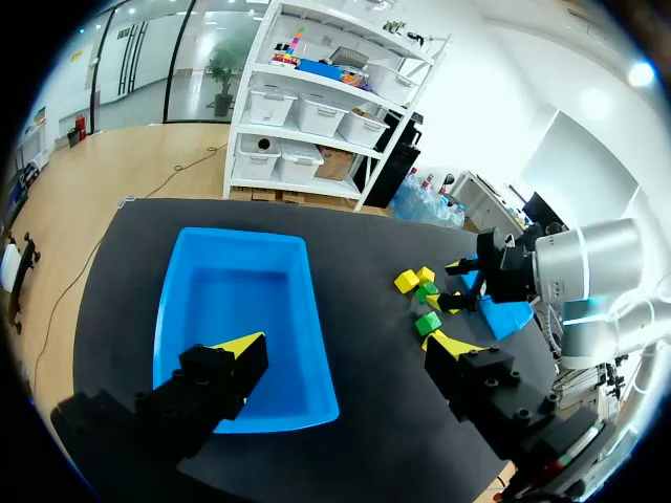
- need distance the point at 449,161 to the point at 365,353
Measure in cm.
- Looks like 258.3cm.
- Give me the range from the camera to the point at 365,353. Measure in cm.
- I'd say 29.6cm.
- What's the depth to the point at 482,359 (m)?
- 0.065m from the camera.
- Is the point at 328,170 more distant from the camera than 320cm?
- No.
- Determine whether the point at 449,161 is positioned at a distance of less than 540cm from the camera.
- Yes.
